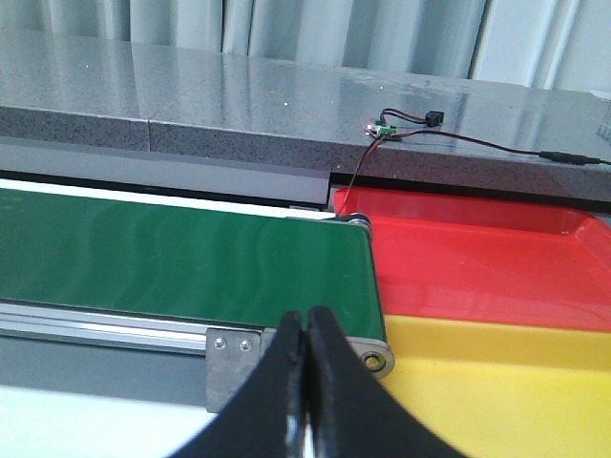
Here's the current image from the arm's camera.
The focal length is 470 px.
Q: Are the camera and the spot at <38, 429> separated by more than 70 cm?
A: nope
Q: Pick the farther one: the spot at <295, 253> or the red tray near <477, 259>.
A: the red tray near <477, 259>
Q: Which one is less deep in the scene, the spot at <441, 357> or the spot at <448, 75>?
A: the spot at <441, 357>
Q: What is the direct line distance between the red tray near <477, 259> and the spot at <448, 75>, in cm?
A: 73.6 cm
